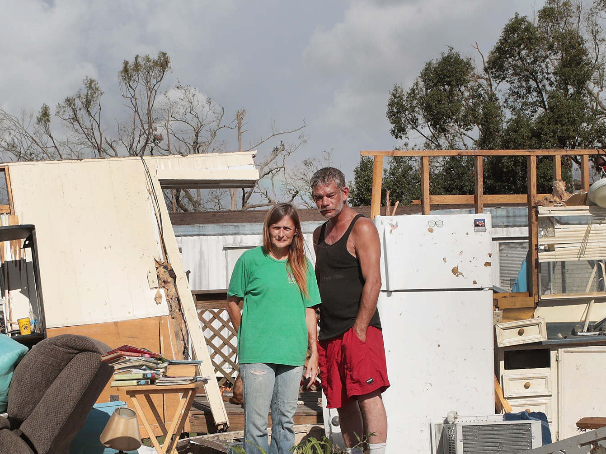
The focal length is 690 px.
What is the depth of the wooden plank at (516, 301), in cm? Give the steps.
Edges: (493, 301), (534, 299)
Real size ~ 38.4 cm
Size in pixels = sqrt((534 - 493)**2 + (301 - 299)**2) = 41 px
Depth = focal length * real size / size in pixels = 690 * 38.4 / 41 = 646.2 cm
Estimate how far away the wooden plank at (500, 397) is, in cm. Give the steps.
Edges: (493, 375), (512, 411)
Real size ~ 33.7 cm
Size in pixels = sqrt((512 - 493)**2 + (411 - 375)**2) = 41 px
Depth = focal length * real size / size in pixels = 690 * 33.7 / 41 = 567.1 cm
